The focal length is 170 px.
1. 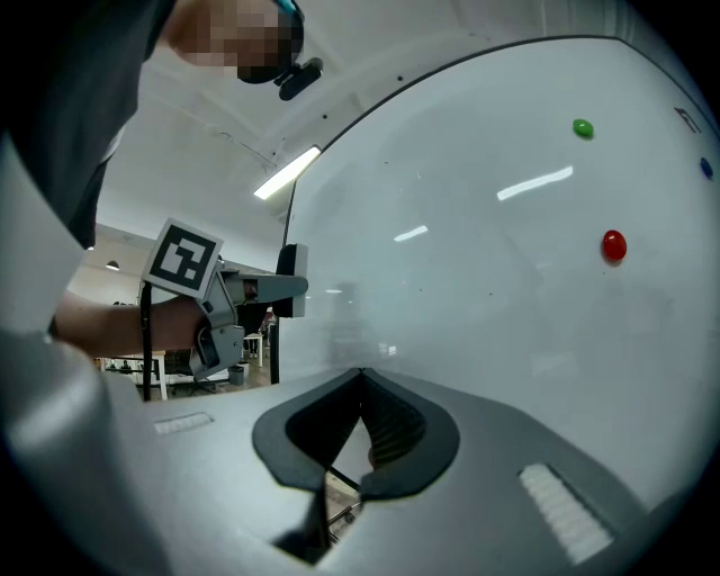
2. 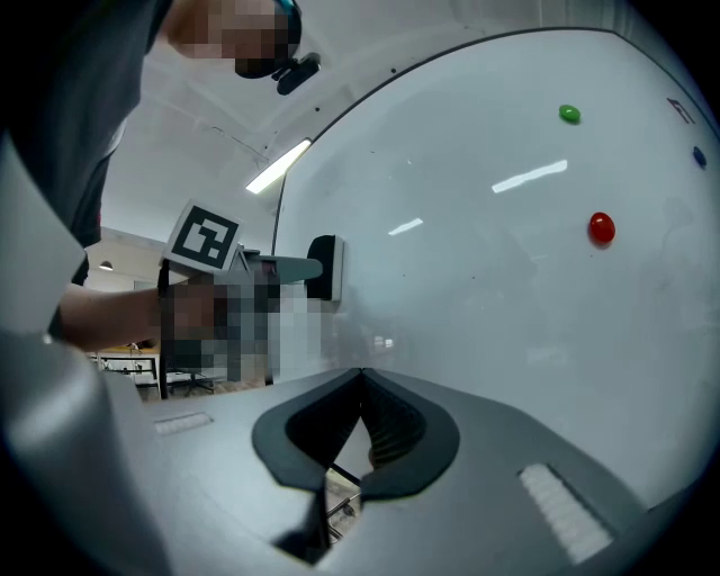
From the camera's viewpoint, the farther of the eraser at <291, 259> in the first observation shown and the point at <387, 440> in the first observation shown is the eraser at <291, 259> in the first observation shown.
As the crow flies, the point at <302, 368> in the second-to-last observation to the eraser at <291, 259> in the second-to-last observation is 27 centimeters.
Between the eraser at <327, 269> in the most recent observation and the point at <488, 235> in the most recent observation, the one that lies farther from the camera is the eraser at <327, 269> in the most recent observation.
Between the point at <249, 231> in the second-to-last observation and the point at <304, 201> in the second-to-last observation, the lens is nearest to the point at <304, 201> in the second-to-last observation.
